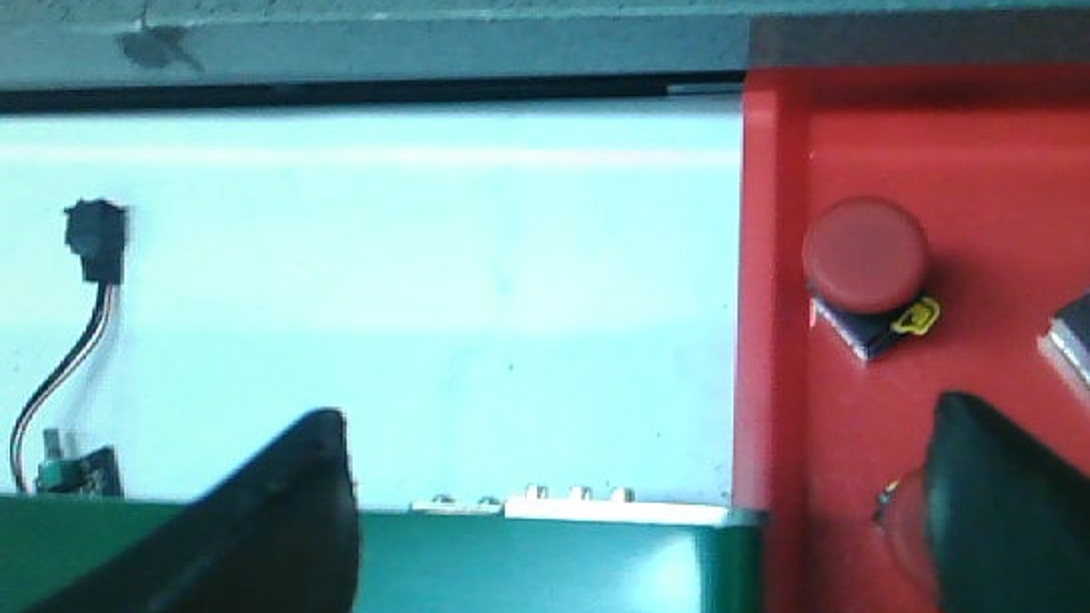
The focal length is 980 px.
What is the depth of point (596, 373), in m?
0.387
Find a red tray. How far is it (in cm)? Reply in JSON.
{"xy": [1026, 169], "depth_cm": 37.7}
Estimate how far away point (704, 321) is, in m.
0.386
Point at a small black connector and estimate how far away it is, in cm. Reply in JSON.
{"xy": [95, 221], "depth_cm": 44.1}
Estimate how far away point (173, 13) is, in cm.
36.7
